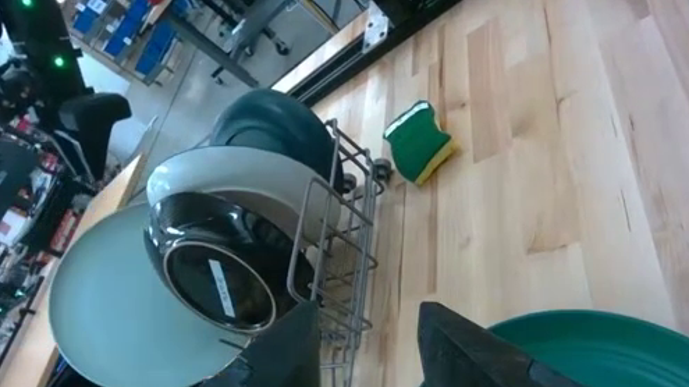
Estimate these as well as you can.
TCP centering move for the bright green plate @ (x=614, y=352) (mm; use signs: + is right and down) ... 173, 110
